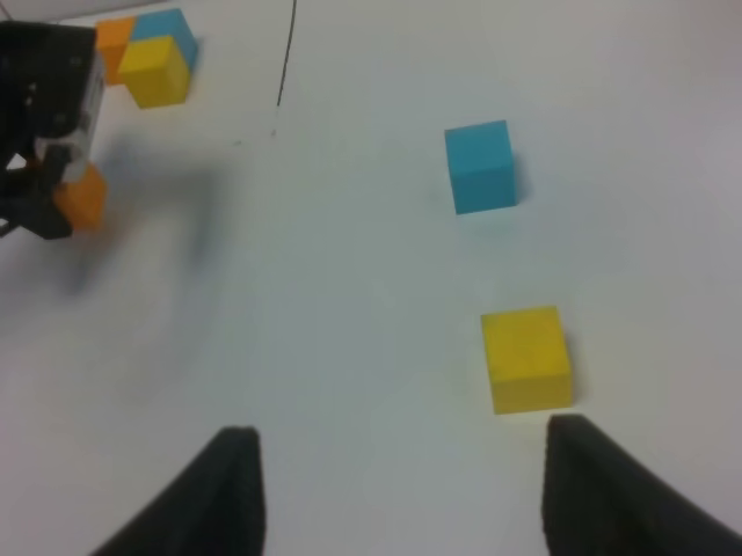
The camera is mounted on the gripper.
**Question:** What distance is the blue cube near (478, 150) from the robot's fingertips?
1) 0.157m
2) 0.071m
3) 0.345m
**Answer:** 3) 0.345m

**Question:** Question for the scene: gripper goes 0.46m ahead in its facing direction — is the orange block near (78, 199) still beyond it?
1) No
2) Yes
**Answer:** 1) No

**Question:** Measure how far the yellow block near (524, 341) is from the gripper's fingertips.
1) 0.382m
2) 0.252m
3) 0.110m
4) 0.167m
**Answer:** 2) 0.252m

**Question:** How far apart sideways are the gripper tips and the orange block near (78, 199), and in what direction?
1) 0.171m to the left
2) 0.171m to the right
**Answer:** 1) 0.171m to the left

